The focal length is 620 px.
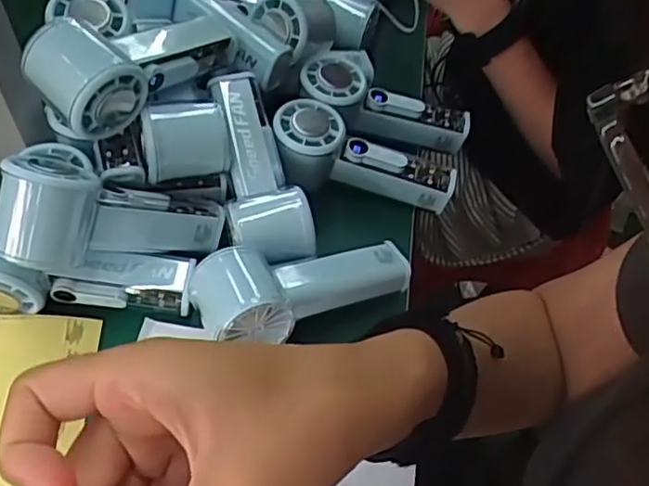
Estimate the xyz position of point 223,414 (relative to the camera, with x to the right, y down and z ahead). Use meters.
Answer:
(-0.030, 0.051, 0.185)

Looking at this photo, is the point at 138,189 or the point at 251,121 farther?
the point at 251,121

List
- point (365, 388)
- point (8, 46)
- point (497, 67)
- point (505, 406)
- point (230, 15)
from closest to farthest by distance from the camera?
point (365, 388), point (505, 406), point (8, 46), point (230, 15), point (497, 67)

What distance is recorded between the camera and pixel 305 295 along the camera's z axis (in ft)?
1.382

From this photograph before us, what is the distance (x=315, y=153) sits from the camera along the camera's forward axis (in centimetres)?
48.7

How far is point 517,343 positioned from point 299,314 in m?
0.147

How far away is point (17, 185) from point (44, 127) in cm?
11.2

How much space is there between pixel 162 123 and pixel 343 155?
147 mm

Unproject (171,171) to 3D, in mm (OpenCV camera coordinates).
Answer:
(-109, -51, 441)

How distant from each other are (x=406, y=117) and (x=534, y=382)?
0.917 ft

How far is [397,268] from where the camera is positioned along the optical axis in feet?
1.495

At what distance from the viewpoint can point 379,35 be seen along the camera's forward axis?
652mm

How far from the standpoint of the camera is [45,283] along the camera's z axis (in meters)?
0.419

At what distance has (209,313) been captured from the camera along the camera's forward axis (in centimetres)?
43.3

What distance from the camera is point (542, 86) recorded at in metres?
0.605

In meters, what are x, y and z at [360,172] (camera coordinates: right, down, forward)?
(0.030, -0.058, 0.508)

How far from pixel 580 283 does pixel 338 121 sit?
23.6 cm

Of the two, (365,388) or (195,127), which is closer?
(365,388)

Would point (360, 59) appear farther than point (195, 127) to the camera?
Yes

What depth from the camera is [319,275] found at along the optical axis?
0.438 meters

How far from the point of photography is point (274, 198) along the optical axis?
18.17 inches

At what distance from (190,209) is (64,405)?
0.904 feet

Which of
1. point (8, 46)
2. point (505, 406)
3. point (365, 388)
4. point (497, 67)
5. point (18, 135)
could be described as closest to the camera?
point (365, 388)
